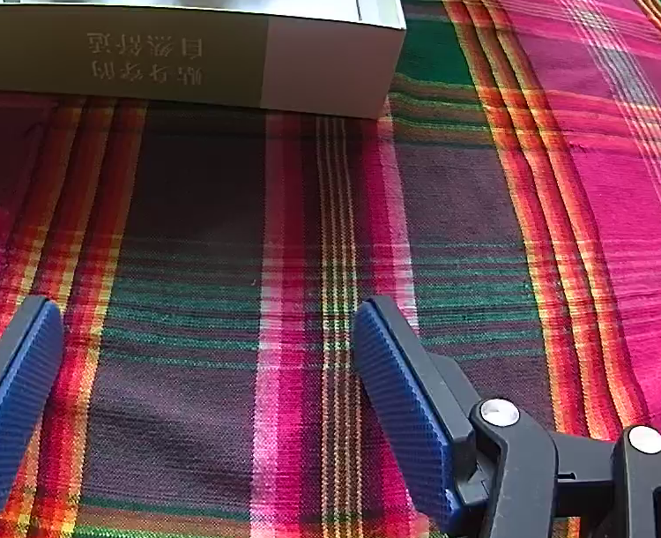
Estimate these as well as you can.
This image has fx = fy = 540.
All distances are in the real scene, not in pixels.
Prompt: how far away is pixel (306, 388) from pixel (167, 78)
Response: The distance from pixel (167, 78) to pixel (306, 388) is 9.3cm.

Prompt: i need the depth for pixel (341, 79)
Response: From the lens, pixel (341, 79) is about 14.6cm away.

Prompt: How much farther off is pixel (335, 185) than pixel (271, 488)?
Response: Subtracting the depth of pixel (271, 488) from that of pixel (335, 185) gives 4.0cm.

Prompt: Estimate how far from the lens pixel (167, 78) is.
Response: The scene depth at pixel (167, 78) is 14.2cm.

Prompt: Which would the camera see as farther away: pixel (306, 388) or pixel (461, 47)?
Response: As for pixel (306, 388) and pixel (461, 47), the farther away is pixel (461, 47).

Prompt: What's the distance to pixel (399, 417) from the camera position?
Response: Pixel (399, 417) is at a depth of 9.6cm.

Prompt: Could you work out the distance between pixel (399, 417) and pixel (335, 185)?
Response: A straight line from pixel (399, 417) to pixel (335, 185) would be 7.4cm long.

